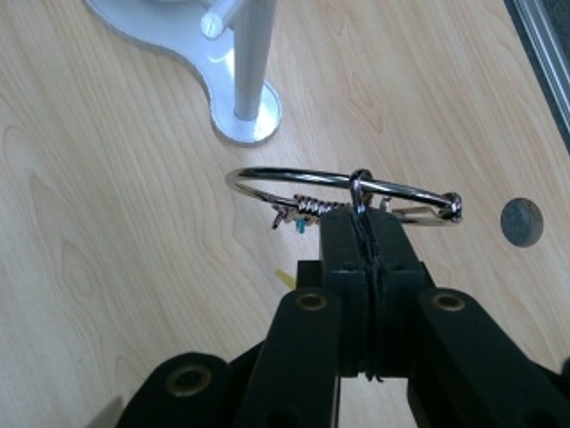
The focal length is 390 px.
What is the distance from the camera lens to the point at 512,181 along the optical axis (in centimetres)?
36.3

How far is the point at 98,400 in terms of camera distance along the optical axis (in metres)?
0.302

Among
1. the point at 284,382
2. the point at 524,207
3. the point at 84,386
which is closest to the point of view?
the point at 284,382

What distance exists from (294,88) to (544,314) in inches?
12.72

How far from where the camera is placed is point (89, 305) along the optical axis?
307mm

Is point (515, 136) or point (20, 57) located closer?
point (20, 57)

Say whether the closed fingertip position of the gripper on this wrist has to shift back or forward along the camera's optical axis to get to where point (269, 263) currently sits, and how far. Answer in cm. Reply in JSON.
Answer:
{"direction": "forward", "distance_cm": 21.8}

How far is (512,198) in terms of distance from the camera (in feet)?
1.184

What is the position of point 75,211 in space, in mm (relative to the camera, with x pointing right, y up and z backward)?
(-160, 2, -313)

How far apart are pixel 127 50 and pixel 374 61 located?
21.5cm

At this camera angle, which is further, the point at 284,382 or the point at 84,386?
the point at 84,386

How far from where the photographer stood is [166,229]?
32.1 centimetres

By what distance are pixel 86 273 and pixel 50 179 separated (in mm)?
78

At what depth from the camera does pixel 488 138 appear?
363 mm

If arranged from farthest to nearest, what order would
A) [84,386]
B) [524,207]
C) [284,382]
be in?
[524,207], [84,386], [284,382]

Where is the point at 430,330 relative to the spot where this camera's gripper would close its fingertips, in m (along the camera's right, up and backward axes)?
(0.005, -0.013, 0.048)

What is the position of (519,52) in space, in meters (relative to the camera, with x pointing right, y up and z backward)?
(0.242, 0.167, -0.376)

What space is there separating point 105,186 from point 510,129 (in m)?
0.374

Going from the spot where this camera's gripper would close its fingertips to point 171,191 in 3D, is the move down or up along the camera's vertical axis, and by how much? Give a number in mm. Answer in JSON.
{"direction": "up", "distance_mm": 25}

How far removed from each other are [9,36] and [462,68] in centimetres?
39.0

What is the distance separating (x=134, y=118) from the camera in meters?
0.326

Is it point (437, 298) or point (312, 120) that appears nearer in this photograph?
point (437, 298)

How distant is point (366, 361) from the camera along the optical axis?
0.081 meters

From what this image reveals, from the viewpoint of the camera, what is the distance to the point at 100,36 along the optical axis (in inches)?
12.91

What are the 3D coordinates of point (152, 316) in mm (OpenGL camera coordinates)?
(-102, -80, -313)

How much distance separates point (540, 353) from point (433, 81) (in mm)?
285

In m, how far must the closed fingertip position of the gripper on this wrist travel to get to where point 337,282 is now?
0.035
